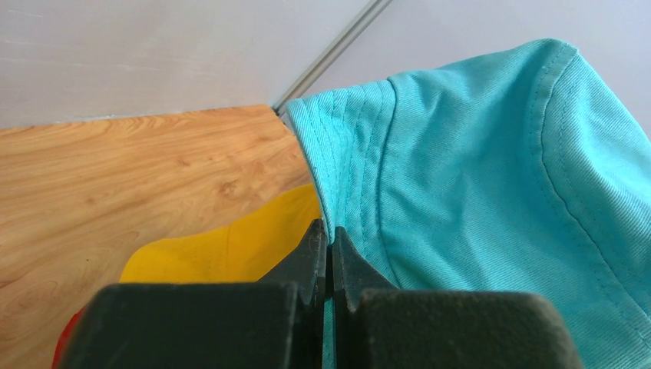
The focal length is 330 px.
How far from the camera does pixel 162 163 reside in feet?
1.414

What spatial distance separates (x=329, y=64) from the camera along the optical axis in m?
0.841

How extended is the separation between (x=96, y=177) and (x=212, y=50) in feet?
0.745

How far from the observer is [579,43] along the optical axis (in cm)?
70.3

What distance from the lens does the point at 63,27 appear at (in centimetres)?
27.0

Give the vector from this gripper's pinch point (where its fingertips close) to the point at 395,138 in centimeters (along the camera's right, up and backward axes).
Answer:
(3.5, 4.4, -2.6)

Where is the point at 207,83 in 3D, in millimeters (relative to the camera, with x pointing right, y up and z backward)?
(-196, 165, -523)

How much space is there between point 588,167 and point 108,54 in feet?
1.353

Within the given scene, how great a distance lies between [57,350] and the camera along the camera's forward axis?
0.236 m

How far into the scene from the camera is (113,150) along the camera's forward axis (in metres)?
0.385

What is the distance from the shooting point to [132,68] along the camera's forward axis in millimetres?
369

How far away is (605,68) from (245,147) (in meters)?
0.776

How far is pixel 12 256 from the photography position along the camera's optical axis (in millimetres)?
252

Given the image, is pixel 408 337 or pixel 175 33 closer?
pixel 408 337

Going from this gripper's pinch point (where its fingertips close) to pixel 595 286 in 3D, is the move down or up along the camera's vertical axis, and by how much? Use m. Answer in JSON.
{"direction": "down", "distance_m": 0.035}

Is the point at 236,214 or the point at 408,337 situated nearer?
the point at 408,337

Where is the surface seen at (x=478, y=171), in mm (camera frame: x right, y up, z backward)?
(88, 10, -198)

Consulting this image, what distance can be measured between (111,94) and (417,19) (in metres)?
0.664

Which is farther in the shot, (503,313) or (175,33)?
(175,33)

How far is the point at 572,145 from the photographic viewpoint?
18.1cm

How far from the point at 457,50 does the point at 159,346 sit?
868 mm

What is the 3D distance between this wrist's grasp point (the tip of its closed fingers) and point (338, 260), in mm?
53

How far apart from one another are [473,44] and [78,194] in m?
0.795

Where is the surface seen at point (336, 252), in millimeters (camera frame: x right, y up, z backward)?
(2, -20, -105)

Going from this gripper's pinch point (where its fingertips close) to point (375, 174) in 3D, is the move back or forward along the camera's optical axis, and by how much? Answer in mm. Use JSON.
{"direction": "forward", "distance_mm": 26}

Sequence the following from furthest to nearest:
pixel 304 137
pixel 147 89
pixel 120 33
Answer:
pixel 147 89, pixel 120 33, pixel 304 137

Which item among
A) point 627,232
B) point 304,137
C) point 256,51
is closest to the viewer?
point 304,137
